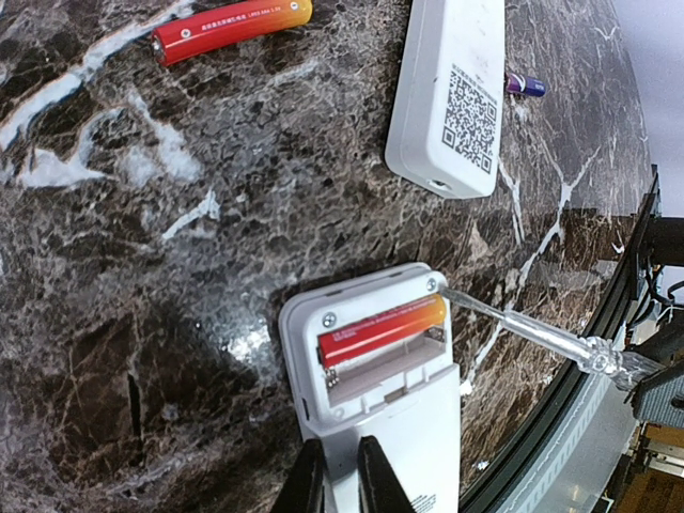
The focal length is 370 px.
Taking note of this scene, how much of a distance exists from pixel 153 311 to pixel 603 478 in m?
0.688

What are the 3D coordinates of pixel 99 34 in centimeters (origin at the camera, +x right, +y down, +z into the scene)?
(-5.6, -5.3, 6.4)

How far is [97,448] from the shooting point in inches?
2.78

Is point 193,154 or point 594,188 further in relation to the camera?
point 594,188

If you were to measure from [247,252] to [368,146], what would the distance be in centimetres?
4.9

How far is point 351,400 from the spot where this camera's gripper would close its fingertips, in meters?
0.016

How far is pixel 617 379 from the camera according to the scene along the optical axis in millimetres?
97

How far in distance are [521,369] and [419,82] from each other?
0.505 ft

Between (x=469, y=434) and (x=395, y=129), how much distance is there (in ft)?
0.458

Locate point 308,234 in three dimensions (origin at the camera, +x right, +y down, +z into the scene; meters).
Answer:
(-0.007, -0.006, 0.100)

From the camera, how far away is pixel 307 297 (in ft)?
0.311

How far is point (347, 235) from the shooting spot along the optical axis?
10.6cm

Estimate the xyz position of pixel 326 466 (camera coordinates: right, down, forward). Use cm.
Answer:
(-0.2, 5.7, 9.0)

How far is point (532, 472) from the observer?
0.199m

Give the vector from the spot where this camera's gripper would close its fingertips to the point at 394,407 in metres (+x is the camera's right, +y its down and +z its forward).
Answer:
(0.015, -0.011, 0.007)

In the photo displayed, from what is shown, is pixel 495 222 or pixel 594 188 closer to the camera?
pixel 495 222

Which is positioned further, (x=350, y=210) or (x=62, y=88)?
(x=350, y=210)

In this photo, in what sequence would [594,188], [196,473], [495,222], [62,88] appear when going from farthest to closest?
[594,188] → [495,222] → [196,473] → [62,88]

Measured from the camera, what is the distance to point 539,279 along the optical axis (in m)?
0.176

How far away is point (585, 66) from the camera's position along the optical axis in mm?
224

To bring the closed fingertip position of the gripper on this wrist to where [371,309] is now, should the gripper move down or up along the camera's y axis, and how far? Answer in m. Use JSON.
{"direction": "up", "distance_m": 0.041}

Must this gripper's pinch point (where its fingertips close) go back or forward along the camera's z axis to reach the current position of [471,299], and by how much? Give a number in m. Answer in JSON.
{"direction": "forward", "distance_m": 0.022}

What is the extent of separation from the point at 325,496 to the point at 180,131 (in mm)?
108

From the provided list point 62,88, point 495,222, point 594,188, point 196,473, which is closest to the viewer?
point 62,88

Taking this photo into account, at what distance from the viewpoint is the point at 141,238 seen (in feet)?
0.250

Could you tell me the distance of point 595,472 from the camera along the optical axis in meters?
0.354

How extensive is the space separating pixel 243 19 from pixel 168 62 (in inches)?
0.84
